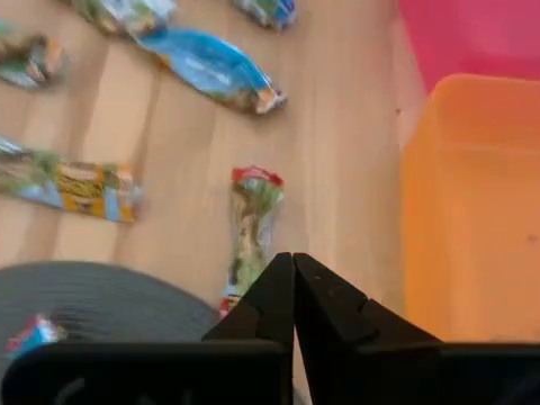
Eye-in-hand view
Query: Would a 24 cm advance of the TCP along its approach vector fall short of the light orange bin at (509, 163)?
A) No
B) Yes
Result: A
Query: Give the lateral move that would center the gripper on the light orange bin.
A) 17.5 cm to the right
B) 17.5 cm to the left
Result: A
